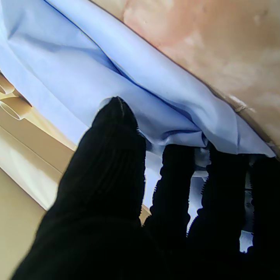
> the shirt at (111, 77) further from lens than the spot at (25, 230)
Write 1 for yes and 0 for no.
0
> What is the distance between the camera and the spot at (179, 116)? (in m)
0.123 meters
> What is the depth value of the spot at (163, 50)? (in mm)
117 millimeters
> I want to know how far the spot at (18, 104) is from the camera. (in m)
0.694 meters
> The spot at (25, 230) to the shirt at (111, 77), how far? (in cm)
44.6 centimeters
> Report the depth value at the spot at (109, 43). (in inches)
5.0 inches
